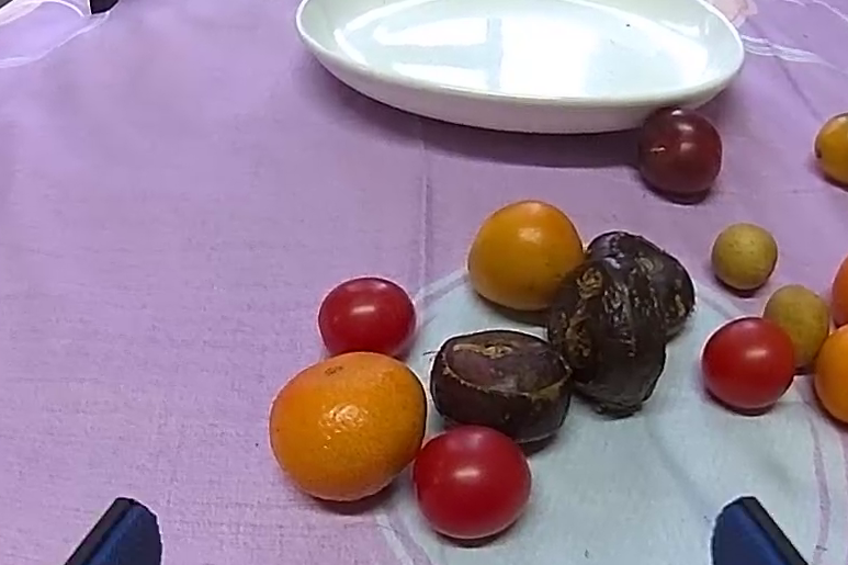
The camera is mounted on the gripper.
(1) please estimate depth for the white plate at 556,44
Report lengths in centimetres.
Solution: 38.2 centimetres
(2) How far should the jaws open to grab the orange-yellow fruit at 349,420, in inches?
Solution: 1.7 inches
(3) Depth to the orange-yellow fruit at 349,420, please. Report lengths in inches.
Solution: 6.5 inches
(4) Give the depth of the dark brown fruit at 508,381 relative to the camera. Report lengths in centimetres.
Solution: 18.4 centimetres
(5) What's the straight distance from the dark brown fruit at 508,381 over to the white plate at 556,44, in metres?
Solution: 0.275 metres
